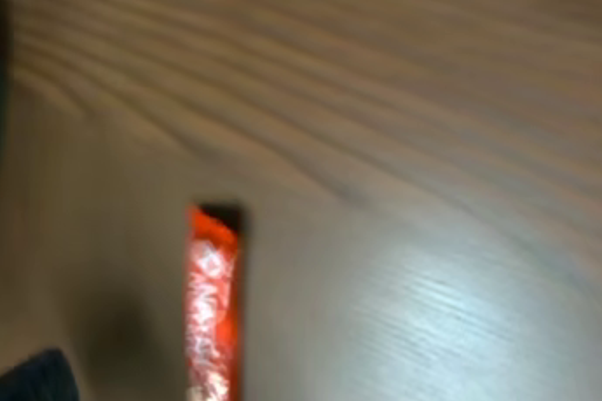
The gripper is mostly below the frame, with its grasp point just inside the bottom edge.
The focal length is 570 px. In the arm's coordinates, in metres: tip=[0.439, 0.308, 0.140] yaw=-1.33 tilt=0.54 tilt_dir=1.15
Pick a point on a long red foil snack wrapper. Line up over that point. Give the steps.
Long red foil snack wrapper: pixel (215, 239)
Where the gripper would land: (500, 229)
Error right in the picture ~ -0.133 m
Error up in the picture ~ -0.016 m
Picture right, in the arm's axes = (cos(yaw), sin(yaw)) = (cos(-1.33), sin(-1.33)) = (0.238, -0.971)
Picture up, in the arm's axes = (-sin(yaw), cos(yaw)) = (0.971, 0.238)
Move = error right * picture right + error up * picture up = -0.133 * (0.238, -0.971) + (-0.016) * (0.971, 0.238) = (-0.047, 0.125) m
Target = tip + move = (0.439, 0.308) + (-0.047, 0.125) = (0.392, 0.433) m
Distance to move = sqrt((-0.047)**2 + 0.125**2) = 0.134 m
Lined up before the move (within 0.02 m)? 0.134 >= 0.02, so no
